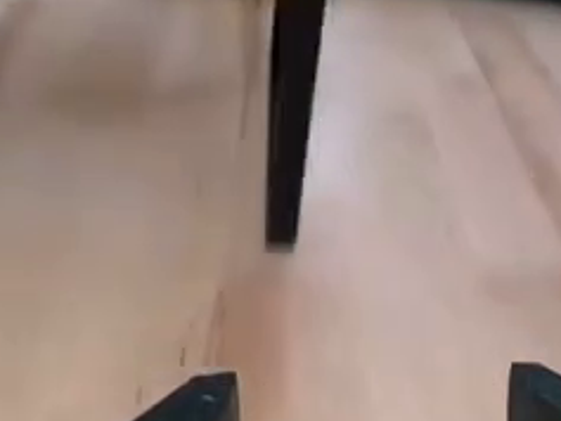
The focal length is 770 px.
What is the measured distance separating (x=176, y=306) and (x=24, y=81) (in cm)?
18.1

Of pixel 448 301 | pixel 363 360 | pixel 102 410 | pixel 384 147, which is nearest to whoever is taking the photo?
pixel 102 410

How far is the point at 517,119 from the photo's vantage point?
403 millimetres

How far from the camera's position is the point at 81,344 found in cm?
22.9

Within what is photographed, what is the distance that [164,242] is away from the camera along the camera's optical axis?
0.278 m

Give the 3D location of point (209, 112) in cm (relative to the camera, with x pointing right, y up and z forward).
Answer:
(-3.3, 4.6, 37.1)

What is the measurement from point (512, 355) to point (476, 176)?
0.121m

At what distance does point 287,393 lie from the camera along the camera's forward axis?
0.723ft

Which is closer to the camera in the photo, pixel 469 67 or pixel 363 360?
pixel 363 360

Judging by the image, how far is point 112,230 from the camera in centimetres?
28.0

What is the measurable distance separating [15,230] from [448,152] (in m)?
0.197

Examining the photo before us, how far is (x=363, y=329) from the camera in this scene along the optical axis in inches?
9.75

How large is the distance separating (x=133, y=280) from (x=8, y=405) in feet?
0.210

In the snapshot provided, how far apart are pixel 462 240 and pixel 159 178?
0.405 feet

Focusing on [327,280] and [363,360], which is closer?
[363,360]

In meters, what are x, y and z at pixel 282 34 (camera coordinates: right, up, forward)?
(0.001, 0.053, 0.239)

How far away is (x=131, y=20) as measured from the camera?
0.465 meters

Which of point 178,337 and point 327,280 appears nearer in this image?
point 178,337

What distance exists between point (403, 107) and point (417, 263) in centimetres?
14.0

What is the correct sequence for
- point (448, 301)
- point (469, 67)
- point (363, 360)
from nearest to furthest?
point (363, 360), point (448, 301), point (469, 67)

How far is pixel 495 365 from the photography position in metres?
0.239

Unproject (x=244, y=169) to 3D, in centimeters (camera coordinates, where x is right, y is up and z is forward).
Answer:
(-1.5, 1.7, 32.8)

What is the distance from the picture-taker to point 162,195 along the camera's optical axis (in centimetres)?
30.4
